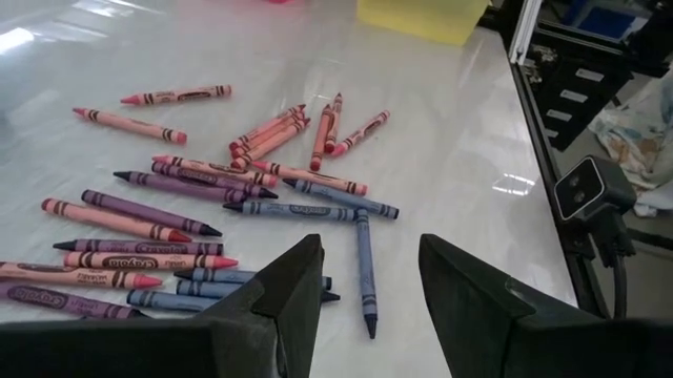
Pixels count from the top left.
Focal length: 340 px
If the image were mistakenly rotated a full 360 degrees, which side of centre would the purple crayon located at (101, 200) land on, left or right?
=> left
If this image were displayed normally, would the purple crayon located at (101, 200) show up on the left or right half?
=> left
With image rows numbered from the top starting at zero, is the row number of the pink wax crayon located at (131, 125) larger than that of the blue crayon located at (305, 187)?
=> no
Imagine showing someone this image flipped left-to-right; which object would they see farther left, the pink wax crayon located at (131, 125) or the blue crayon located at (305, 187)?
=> the blue crayon
